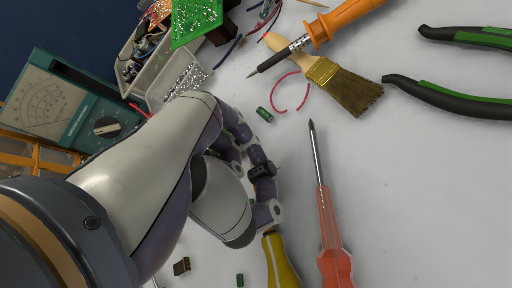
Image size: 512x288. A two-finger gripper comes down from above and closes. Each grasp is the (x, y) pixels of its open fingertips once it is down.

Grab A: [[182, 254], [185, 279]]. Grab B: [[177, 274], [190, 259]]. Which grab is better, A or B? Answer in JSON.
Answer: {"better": "A", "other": "slips"}

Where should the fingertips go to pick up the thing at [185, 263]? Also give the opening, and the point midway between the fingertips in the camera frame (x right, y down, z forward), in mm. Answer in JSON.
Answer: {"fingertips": [[182, 250], [187, 284]], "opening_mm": 35, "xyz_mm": [-78, 135, 247]}

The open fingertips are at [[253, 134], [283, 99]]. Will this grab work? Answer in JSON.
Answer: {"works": true}

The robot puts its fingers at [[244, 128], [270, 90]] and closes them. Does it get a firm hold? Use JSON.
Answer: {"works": false, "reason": "slips"}

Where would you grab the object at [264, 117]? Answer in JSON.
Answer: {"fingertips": [[257, 127], [276, 104]]}

